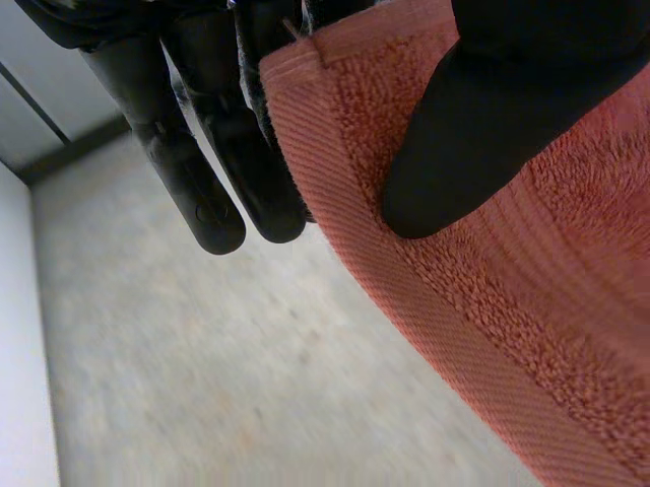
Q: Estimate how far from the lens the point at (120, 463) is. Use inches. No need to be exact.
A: 23 in
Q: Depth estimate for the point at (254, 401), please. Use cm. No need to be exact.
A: 60 cm
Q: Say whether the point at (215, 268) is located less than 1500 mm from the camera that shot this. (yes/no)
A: Yes
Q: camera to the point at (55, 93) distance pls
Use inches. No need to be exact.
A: 43 in
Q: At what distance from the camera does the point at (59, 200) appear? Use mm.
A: 1114 mm
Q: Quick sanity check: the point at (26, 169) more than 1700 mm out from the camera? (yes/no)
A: No
